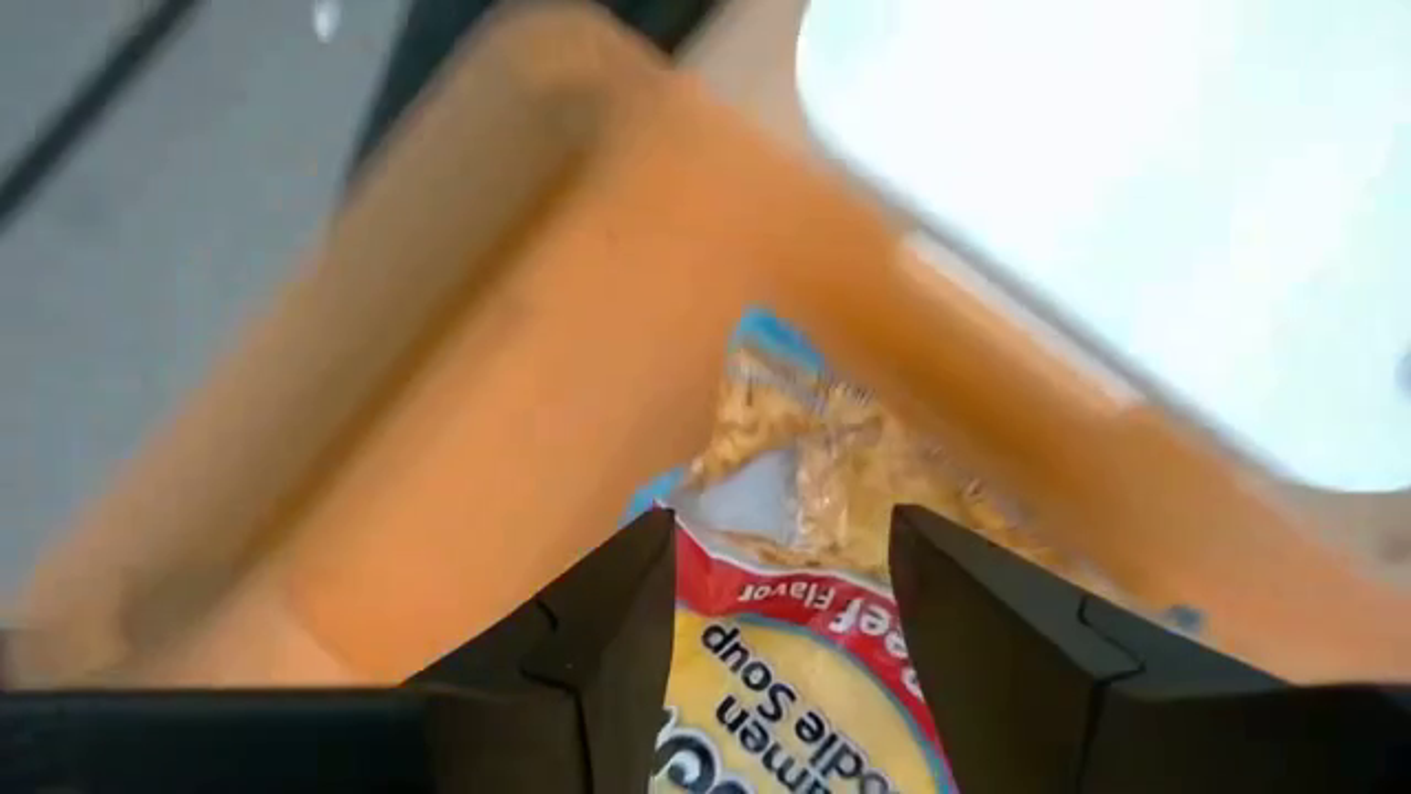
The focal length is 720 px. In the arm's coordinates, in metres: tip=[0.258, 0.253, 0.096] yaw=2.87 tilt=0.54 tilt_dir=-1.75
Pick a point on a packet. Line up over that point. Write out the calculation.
Packet: at (799, 550)
Going straight down, the gripper lands at: (769, 533)
Error right in the image ≈ 0.006 m
Error up in the image ≈ -0.003 m
Image right, in the arm's axes = (cos(yaw), sin(yaw)) = (cos(2.87), sin(2.87)) = (-0.963, 0.268)
Image up, in the arm's axes = (-sin(yaw), cos(yaw)) = (-0.268, -0.963)
Move = error right × image right + error up × image up = 0.006 × (-0.963, 0.268) + (-0.003) × (-0.268, -0.963) = (-0.005, 0.004) m
New position = tip + move = (0.258, 0.253) + (-0.005, 0.004) = (0.253, 0.257) m
Length of the move = √((-0.005)² + 0.004²) = 0.006 m
Lined up before moving (within 0.02 m)? 0.006 < 0.02, so yes
